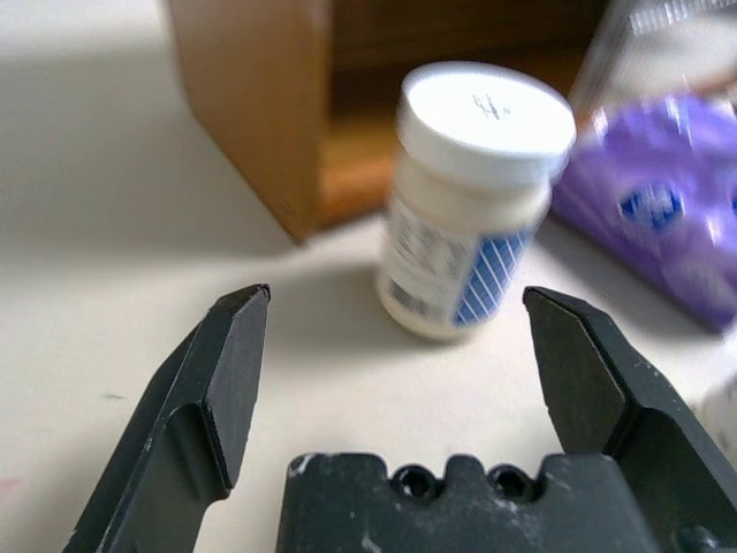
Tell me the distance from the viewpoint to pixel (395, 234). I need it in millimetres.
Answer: It's 166 millimetres away.
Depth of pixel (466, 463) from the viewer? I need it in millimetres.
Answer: Estimated at 64 millimetres.
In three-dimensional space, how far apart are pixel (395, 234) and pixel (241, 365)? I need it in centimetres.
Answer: Roughly 9 centimetres.
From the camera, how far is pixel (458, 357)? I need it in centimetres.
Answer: Close to 18 centimetres.
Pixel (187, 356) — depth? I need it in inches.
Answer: Maybe 3 inches.
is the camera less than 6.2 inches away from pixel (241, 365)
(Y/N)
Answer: Y.
